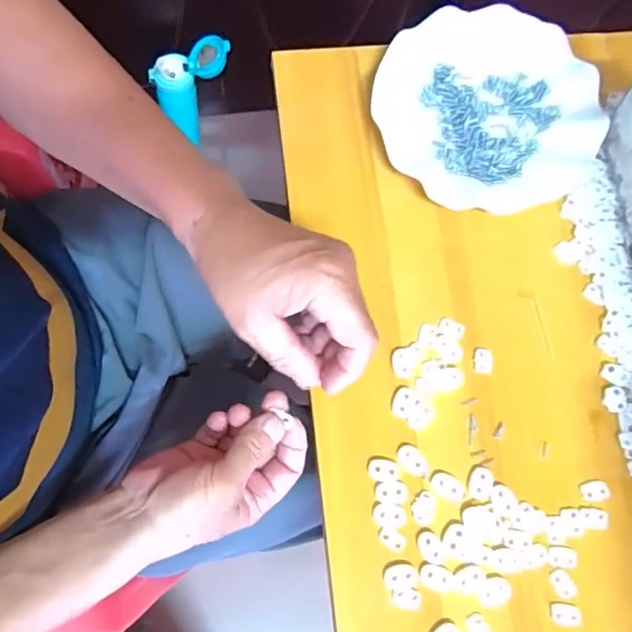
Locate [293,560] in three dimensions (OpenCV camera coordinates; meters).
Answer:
(-0.045, 0.459, 0.901)

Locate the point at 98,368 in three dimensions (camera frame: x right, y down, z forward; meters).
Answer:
(-0.195, 0.047, 0.423)

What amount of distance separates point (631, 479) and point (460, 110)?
12.68 inches

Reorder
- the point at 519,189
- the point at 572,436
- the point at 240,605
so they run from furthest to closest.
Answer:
1. the point at 240,605
2. the point at 519,189
3. the point at 572,436

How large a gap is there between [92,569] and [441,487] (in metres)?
0.247

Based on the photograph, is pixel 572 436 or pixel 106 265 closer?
pixel 572 436

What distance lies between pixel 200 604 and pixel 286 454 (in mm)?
661

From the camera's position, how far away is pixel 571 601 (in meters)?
0.361

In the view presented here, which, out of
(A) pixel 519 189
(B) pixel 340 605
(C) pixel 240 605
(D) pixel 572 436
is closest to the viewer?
(B) pixel 340 605

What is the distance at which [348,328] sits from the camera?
288mm

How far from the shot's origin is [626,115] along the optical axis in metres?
0.450

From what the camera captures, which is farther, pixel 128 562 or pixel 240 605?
pixel 240 605

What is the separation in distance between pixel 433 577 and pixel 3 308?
1.120 ft

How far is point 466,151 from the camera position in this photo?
1.514 feet

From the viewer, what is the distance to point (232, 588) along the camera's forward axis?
85.8 centimetres

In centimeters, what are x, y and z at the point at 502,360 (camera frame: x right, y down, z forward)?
(14.0, 3.7, 41.3)

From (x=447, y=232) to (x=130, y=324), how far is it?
0.292 m

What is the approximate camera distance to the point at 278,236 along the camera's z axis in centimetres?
29.2

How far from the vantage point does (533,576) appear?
0.363 m

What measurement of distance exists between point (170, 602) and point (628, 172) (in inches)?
34.56

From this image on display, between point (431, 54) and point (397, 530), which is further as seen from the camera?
point (431, 54)

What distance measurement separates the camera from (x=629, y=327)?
1.420 feet

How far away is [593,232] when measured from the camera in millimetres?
460
